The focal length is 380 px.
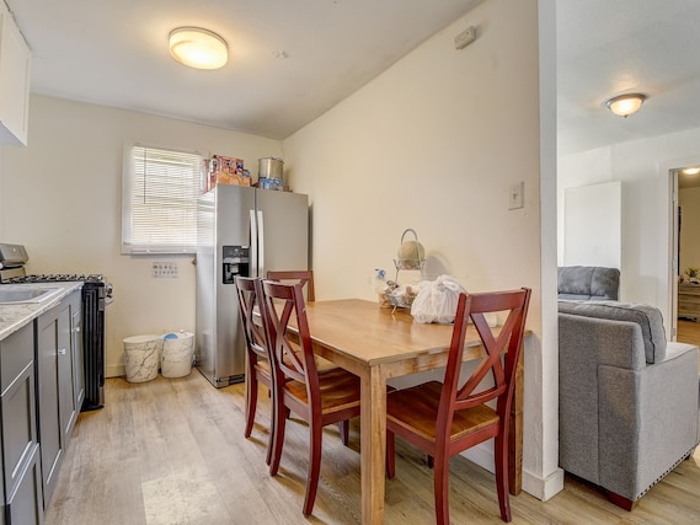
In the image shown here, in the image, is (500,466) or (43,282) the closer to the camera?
(500,466)

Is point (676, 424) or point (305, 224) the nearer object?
point (676, 424)

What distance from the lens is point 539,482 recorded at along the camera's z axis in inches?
66.8

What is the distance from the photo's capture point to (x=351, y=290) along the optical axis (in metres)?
3.12

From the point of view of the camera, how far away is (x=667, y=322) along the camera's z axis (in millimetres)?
3963

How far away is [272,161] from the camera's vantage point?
3.80 meters

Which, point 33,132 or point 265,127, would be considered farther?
point 265,127

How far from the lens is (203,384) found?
3.27 meters

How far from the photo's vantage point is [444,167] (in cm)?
223

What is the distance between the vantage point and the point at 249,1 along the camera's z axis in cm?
201

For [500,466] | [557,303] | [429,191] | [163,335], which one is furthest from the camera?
[163,335]

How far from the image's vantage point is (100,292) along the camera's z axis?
276 cm

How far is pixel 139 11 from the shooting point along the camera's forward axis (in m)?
2.10

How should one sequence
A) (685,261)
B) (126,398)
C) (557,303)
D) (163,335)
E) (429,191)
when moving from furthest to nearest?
1. (685,261)
2. (163,335)
3. (126,398)
4. (429,191)
5. (557,303)

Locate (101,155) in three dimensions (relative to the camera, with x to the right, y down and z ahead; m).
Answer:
(-2.16, -0.94, 3.39)

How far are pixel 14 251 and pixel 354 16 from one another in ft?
9.37

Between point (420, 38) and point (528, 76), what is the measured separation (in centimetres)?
88

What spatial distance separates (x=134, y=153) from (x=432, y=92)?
2722 mm

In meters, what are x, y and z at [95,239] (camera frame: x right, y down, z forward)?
(-2.20, -0.20, 3.36)

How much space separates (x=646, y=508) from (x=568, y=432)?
0.39 m

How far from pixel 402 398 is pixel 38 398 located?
4.69 feet

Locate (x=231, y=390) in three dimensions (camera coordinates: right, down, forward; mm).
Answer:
(-959, 1043, 3130)

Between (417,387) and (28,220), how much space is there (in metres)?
3.32
